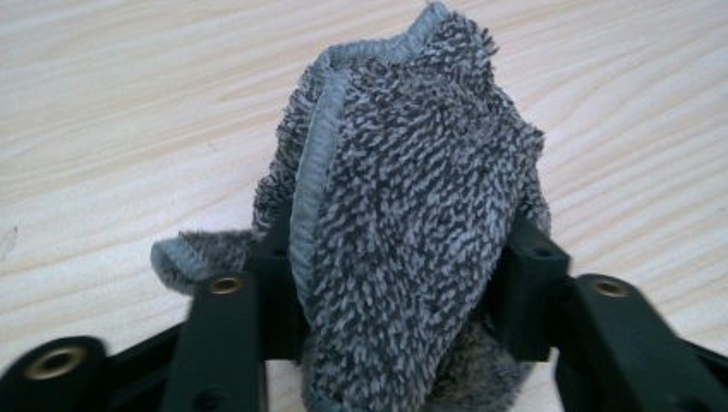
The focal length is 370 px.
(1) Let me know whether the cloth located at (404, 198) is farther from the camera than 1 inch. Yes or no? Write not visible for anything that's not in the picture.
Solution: Yes.
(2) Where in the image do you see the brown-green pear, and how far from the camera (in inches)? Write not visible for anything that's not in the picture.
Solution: not visible
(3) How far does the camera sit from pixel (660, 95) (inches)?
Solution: 6.8 inches.
